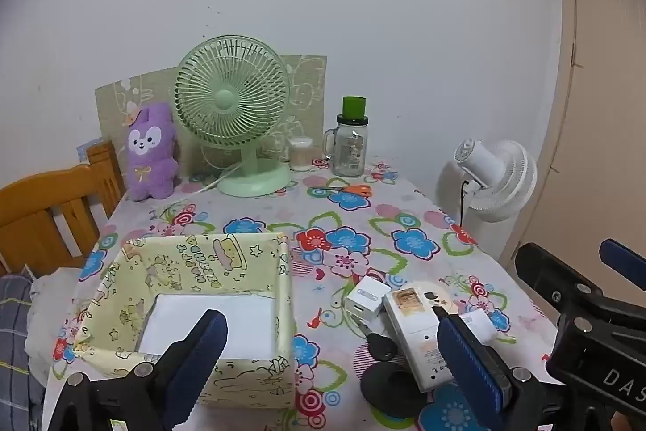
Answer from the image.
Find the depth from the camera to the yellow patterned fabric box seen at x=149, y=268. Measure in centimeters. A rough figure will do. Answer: approximately 28cm
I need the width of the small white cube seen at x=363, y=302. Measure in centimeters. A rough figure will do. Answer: approximately 4cm
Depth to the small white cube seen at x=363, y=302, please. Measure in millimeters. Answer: approximately 311mm
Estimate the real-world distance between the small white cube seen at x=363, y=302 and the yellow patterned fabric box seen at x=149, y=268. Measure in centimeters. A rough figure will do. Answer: approximately 26cm
